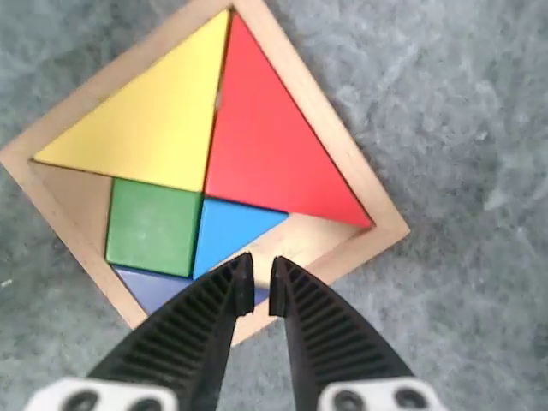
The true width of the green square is 1.4 inches.
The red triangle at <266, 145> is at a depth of 6.0 inches.
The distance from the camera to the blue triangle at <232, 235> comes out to 6.3 inches.
